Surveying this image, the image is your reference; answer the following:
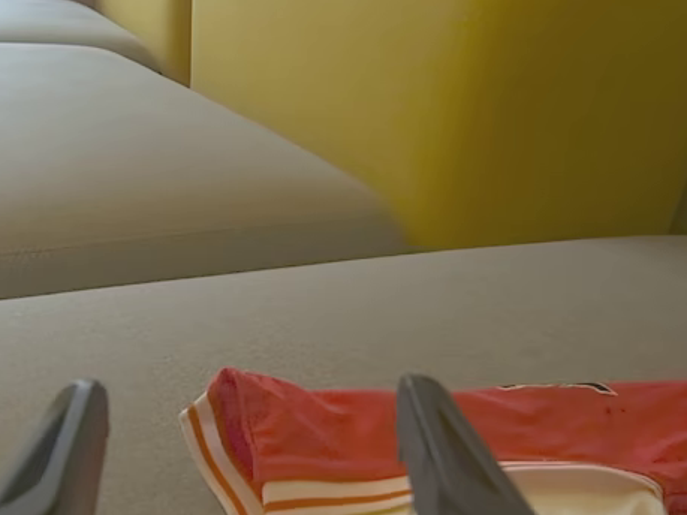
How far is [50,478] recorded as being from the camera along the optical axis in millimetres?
77

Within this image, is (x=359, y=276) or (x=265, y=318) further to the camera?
(x=359, y=276)

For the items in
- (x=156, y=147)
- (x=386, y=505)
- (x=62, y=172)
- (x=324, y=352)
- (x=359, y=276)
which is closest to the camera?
(x=386, y=505)

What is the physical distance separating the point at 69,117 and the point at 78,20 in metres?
1.185

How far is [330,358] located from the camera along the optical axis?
404mm

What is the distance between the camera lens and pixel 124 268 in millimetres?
678

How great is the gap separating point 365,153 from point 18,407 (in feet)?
2.346

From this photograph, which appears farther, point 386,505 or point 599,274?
point 599,274

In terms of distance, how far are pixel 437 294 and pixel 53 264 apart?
0.353 metres

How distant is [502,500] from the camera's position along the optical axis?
8.2cm

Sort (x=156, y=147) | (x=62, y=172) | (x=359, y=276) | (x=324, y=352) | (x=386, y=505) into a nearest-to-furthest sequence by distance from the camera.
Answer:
(x=386, y=505) < (x=324, y=352) < (x=359, y=276) < (x=62, y=172) < (x=156, y=147)

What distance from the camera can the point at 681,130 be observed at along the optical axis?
0.872 meters

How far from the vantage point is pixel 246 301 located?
18.37 inches

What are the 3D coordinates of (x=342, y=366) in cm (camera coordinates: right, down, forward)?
(-0.1, 5.9, 39.6)

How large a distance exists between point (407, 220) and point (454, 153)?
105 millimetres

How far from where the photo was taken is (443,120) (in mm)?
842

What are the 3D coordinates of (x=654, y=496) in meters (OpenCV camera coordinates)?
(0.114, 0.088, 0.276)

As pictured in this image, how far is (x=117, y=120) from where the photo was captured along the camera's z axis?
38.63 inches

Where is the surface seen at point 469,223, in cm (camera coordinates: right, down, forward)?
(13.7, -3.6, 84.9)

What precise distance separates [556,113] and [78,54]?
1.014 m

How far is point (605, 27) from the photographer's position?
2.602 ft

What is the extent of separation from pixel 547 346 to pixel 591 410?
0.307 feet

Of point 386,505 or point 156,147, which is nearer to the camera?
point 386,505
